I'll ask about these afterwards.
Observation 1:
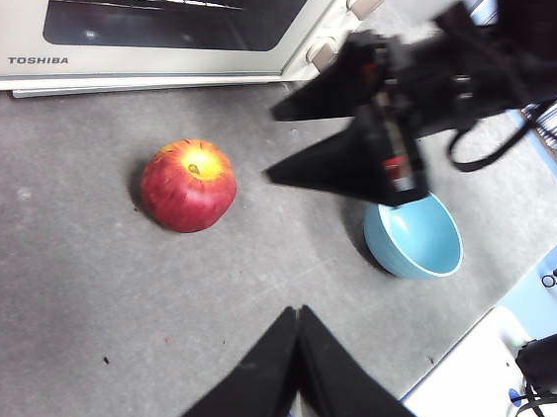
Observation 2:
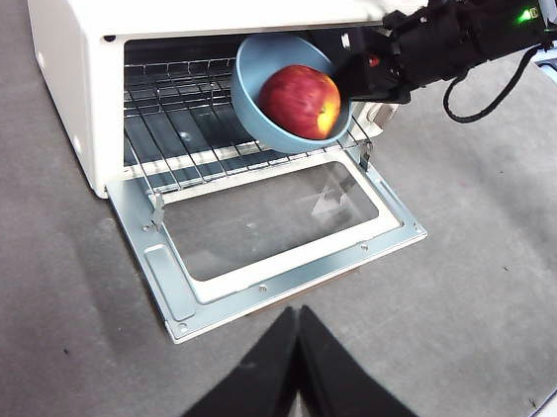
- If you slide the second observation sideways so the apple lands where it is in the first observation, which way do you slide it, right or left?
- Left
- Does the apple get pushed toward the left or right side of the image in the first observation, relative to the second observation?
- Left
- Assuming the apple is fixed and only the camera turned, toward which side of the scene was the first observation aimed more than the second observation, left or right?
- Right
